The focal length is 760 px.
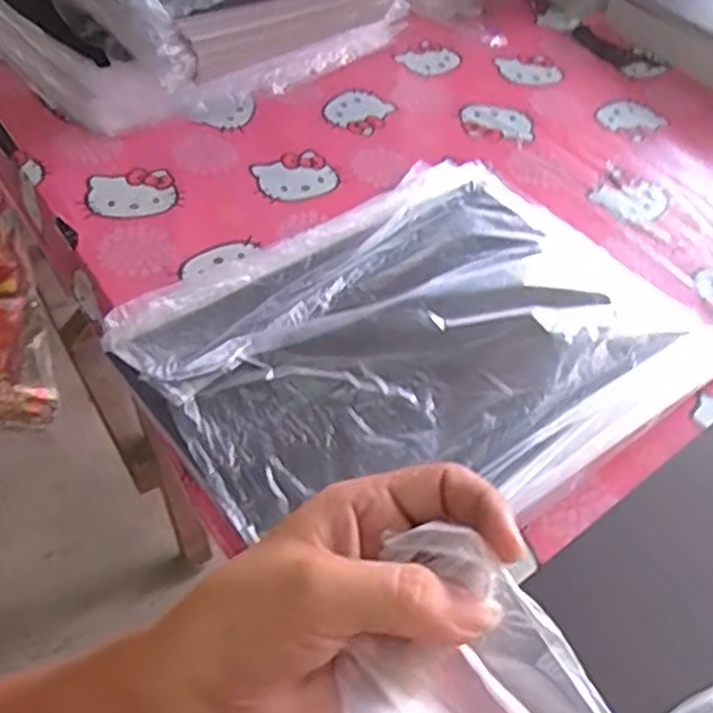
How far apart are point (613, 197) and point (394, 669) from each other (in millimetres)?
609

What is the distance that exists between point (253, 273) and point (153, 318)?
8.8 centimetres

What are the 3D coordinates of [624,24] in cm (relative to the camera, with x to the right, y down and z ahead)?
(35.6, -43.9, 96.8)

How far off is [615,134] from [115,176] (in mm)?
538

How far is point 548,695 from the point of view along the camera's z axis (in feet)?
0.81

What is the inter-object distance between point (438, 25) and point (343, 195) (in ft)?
1.19

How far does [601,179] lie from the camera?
2.510 feet

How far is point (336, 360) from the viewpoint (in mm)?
558

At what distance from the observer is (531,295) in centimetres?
59.7

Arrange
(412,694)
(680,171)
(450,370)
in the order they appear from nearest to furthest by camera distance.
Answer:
(412,694) < (450,370) < (680,171)

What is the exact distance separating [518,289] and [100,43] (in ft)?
1.58

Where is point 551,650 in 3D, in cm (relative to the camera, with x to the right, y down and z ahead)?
(6.2, 9.2, 24.6)

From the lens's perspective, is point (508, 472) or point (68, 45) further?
point (68, 45)

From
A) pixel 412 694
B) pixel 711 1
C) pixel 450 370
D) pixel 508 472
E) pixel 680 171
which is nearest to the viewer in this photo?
pixel 412 694

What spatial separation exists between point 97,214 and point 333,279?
23.6cm

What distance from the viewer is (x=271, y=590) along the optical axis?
23.7 cm

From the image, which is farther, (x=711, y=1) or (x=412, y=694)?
(x=711, y=1)

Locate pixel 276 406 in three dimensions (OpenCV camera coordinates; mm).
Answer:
(-55, 33, 528)

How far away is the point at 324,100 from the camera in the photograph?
83.0cm

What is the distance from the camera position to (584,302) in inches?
23.73

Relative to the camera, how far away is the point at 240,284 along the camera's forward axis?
0.60m

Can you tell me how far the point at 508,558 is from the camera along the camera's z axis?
24.5cm

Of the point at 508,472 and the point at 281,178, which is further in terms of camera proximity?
the point at 281,178
